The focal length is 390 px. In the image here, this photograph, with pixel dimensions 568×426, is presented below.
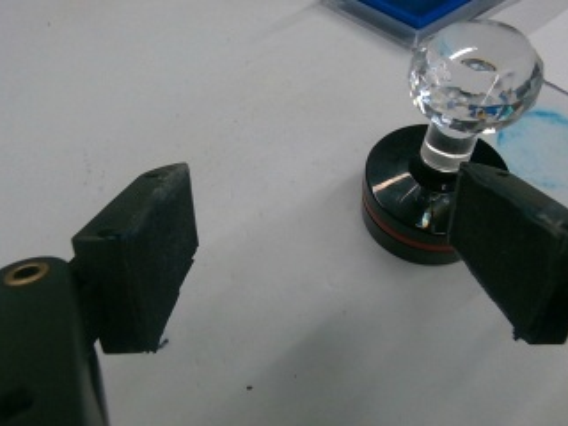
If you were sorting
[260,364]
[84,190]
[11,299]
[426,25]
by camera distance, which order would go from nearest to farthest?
[11,299], [260,364], [84,190], [426,25]

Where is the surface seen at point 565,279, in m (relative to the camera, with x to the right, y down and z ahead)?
(0.054, 0.013, 0.071)

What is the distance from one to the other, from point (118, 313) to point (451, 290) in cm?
11.1

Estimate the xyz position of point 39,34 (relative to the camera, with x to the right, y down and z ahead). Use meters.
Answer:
(-0.173, -0.126, 0.281)

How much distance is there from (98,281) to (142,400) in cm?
7.2

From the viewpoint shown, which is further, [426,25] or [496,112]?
[426,25]

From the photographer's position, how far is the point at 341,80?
8.40 inches

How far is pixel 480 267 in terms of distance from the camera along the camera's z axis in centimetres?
9.3

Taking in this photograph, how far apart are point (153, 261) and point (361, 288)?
0.083 metres

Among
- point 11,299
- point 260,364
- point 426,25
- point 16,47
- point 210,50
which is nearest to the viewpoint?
point 11,299

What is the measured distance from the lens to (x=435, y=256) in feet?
0.453

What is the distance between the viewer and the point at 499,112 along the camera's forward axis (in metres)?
0.099

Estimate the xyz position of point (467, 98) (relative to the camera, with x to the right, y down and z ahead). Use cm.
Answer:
(4.9, -3.0, 9.9)

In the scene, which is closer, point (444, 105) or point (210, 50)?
point (444, 105)

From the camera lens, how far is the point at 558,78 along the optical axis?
0.639ft

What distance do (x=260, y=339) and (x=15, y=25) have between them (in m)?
0.307

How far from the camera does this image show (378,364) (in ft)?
0.409

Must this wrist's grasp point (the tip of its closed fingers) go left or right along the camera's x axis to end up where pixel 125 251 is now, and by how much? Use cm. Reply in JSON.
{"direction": "left", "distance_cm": 4.0}

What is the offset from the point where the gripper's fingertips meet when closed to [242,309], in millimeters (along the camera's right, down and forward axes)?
(-25, 40, 34)

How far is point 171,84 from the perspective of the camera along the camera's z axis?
22.9 cm

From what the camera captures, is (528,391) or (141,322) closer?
(141,322)

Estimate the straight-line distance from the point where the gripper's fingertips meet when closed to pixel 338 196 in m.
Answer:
0.061

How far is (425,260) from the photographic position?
0.463ft

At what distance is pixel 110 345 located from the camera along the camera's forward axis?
0.262ft

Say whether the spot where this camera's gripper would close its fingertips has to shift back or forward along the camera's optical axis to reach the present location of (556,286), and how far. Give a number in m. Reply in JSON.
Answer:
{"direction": "back", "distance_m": 0.035}

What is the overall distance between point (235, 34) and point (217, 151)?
108mm

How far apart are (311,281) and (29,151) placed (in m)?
0.166
